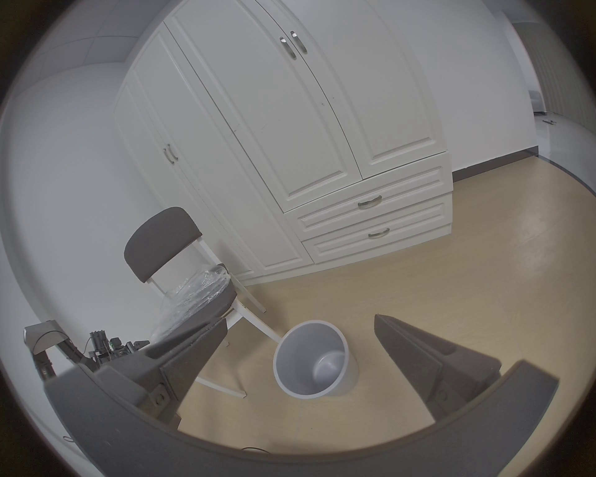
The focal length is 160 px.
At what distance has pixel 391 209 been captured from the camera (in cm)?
65.4

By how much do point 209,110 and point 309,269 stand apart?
3.280 ft

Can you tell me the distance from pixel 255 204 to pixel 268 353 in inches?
29.49

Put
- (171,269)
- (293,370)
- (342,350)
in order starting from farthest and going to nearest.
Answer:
(171,269) → (342,350) → (293,370)

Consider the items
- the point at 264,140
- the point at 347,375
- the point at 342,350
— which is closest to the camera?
the point at 347,375

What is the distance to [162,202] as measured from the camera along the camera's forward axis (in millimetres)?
900

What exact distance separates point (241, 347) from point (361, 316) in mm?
683

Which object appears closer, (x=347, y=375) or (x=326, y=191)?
(x=347, y=375)

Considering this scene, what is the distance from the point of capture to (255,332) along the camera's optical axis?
0.831 meters

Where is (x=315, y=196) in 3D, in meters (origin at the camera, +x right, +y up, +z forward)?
(0.079, 0.190, 0.703)

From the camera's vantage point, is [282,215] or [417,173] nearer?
[417,173]

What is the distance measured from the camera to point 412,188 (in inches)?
22.71

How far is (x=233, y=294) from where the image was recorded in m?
0.455

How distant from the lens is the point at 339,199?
683 millimetres

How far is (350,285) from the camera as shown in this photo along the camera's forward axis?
0.797 m

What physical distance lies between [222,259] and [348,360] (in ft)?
3.418

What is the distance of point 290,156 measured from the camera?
2.034ft

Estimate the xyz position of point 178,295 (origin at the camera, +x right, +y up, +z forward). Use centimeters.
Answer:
(-45.2, -21.1, 49.9)

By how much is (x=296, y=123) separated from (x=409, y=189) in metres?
0.533

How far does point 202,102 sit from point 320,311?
3.725ft

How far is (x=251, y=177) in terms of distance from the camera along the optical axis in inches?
27.72

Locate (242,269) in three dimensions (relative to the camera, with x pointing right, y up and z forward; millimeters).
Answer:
(-409, -223, 1131)
